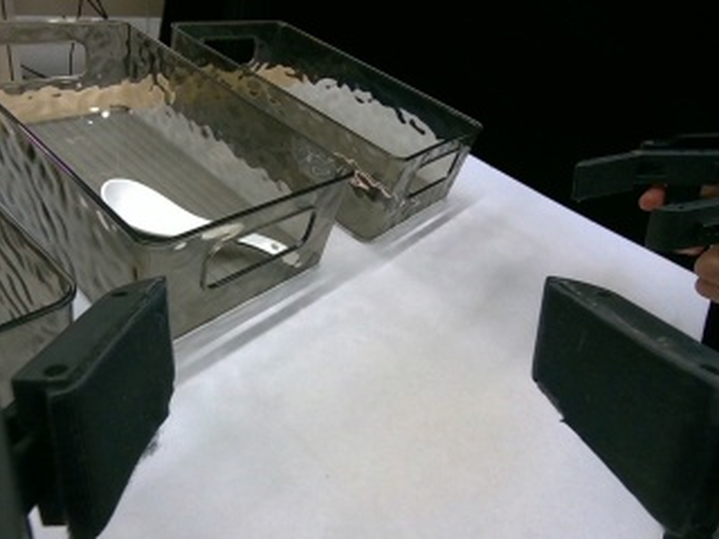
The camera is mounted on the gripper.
(1) Give me the depth of point (699,140). Measure in cm. Leave out the unit.
Solution: 33.2
(2) please estimate depth for point (675,245)
Measure in cm. Leave out the unit.
Solution: 25.7
(3) How far off is point (376,124) from whoever took this picture, in cm? Leave out the unit.
Solution: 51.4
